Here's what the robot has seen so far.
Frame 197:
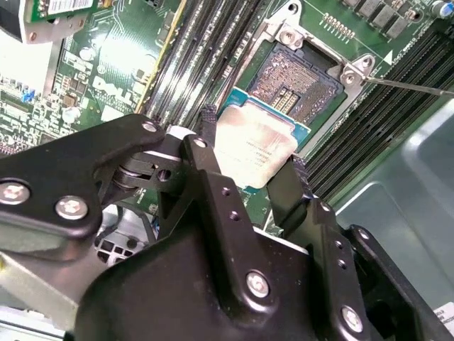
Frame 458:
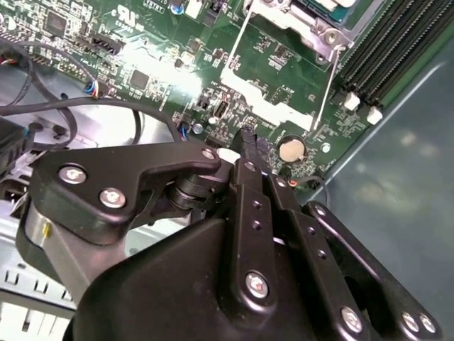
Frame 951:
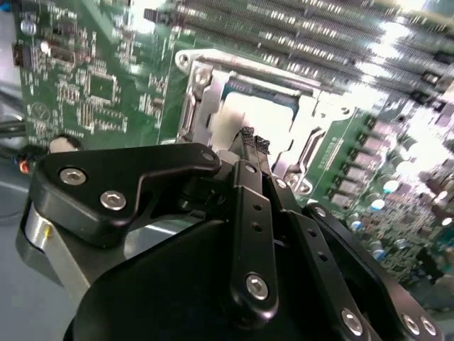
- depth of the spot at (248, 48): 15 cm
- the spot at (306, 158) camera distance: 17 cm
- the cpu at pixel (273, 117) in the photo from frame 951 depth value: 16 cm
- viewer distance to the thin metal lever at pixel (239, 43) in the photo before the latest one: 18 cm
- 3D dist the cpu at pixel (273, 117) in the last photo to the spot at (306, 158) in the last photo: 3 cm
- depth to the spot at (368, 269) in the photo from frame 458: 10 cm
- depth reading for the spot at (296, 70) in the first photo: 17 cm
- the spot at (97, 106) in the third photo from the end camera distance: 19 cm
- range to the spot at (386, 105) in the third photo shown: 15 cm
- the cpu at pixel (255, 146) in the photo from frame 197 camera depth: 14 cm
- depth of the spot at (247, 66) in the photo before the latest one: 19 cm
